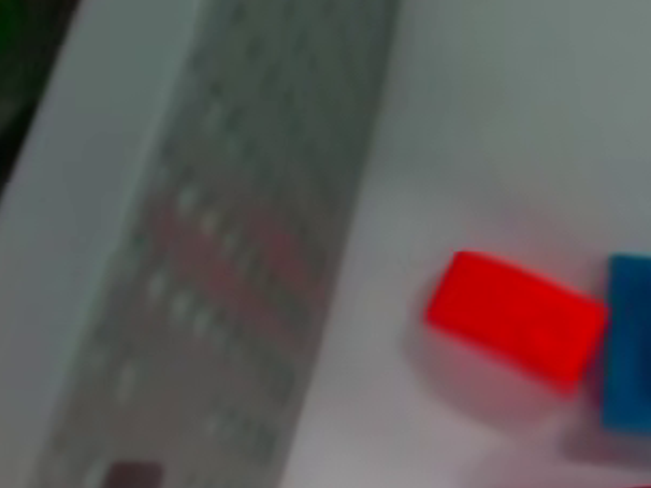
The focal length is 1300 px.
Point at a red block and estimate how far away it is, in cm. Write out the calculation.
Location: (488, 304)
Edge pixels: (444, 278), (594, 352)
Apparent size = √((594 - 444)² + (352 - 278)²) = 167 px
Actual size ≈ 3.2 cm
Depth = focal length · actual size / apparent size = 1300 · 3.2 / 167 = 24.9 cm
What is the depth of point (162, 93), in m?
0.11
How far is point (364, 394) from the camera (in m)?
0.25
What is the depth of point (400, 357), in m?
0.26
